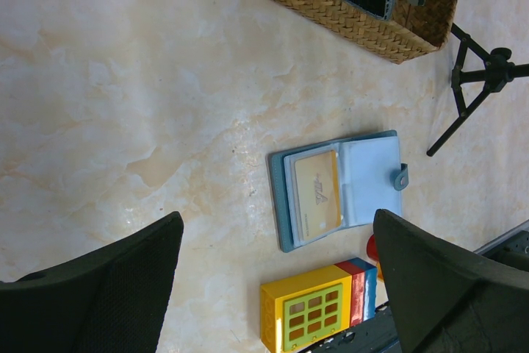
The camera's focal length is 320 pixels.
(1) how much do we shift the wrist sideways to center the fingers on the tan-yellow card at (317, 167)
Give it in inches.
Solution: right: 1.5
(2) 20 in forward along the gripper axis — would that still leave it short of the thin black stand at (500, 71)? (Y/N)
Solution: N
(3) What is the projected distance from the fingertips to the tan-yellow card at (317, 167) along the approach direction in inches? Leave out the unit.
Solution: 5.3
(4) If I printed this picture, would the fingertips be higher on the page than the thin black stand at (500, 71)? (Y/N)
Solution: N
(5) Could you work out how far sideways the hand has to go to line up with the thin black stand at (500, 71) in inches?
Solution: right: 10.1
